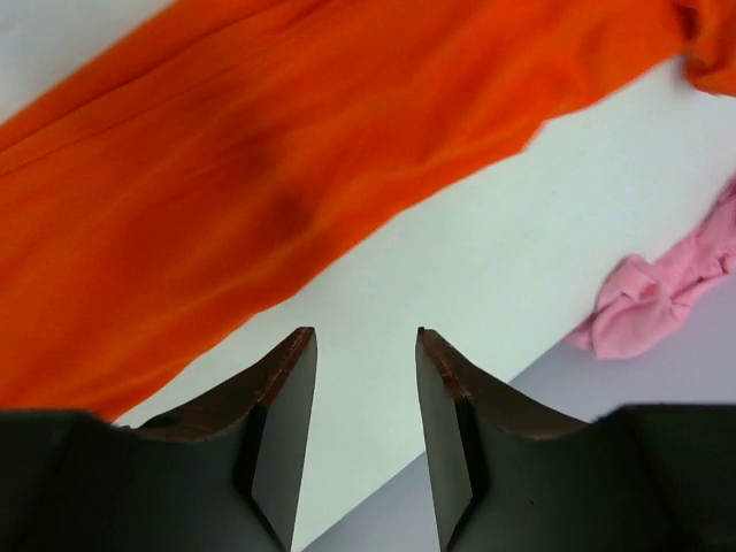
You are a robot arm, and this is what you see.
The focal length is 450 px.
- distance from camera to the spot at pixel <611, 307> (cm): 46.9
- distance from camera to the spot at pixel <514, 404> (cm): 8.1
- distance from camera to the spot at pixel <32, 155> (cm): 15.2
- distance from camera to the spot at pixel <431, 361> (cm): 10.9
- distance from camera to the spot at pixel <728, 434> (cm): 3.2
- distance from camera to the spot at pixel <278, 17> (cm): 16.2
